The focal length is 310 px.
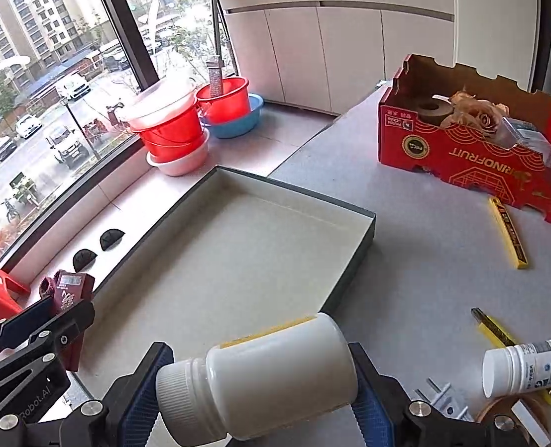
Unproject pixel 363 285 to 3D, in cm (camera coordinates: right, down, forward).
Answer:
(8.2, 5.6, 27.3)

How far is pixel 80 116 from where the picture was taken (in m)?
1.251

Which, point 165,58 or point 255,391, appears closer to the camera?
point 255,391

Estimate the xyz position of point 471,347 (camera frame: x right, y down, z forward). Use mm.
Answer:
(172, 100, 210)

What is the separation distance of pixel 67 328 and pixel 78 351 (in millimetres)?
30

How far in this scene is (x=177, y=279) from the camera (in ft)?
1.006

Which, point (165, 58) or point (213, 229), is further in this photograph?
point (165, 58)

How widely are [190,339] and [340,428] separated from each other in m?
0.153

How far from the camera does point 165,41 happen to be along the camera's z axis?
53.55 inches

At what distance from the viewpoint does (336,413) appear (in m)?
0.199

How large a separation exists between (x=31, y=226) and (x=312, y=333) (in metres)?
1.603

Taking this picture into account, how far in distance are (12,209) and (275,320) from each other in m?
1.540

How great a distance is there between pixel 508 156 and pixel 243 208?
32.1cm

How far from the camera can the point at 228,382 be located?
79 mm

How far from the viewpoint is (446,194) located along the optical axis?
0.334 metres

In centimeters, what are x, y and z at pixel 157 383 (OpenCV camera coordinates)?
(-3.8, 5.0, 8.3)

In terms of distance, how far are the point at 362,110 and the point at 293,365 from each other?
49.9 centimetres

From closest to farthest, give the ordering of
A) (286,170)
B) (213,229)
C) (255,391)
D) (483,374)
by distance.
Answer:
(255,391)
(483,374)
(213,229)
(286,170)

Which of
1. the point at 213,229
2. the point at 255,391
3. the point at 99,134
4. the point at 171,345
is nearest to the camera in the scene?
the point at 255,391

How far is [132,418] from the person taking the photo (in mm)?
65

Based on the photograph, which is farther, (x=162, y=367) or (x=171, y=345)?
(x=171, y=345)

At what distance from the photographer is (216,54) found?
140.3 centimetres

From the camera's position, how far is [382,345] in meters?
0.231
